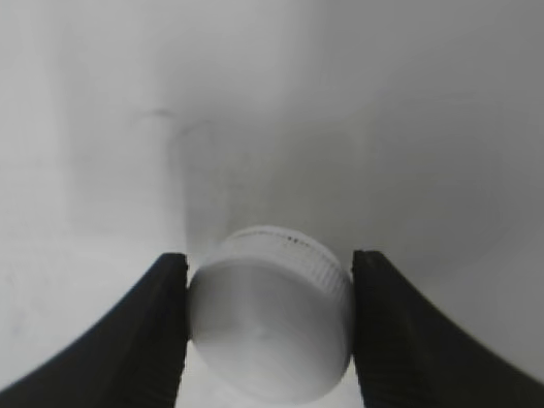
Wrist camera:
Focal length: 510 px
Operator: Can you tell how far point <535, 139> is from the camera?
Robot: 0.112 meters.
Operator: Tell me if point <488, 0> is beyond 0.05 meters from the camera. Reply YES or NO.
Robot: YES.
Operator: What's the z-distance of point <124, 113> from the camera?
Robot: 0.127 meters.
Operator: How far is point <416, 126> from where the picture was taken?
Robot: 0.116 meters.
